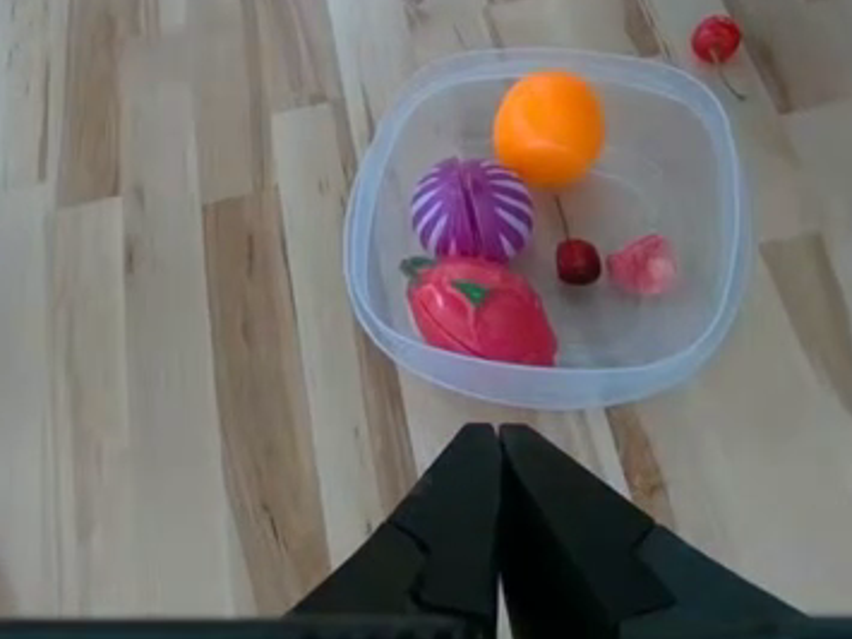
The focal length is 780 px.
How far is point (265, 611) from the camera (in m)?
0.329
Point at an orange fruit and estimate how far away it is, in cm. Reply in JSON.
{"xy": [550, 126], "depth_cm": 35.9}
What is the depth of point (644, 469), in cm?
33.5
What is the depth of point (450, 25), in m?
0.448
